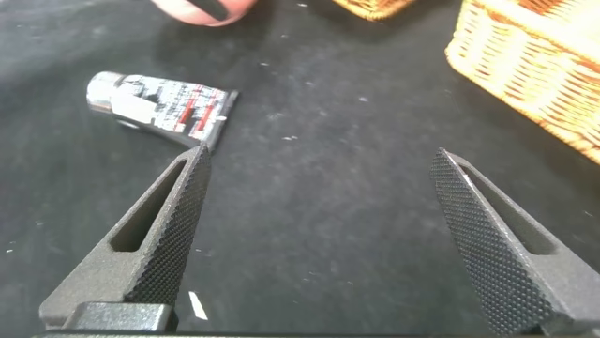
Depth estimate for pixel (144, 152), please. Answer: 298 mm
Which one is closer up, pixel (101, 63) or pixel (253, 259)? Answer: pixel (253, 259)
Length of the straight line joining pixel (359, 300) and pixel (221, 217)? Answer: 123 mm
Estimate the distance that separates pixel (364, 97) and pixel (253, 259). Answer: 165 mm
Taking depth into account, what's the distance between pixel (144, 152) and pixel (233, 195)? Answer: 114 mm
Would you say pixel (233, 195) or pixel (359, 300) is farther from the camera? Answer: pixel (233, 195)
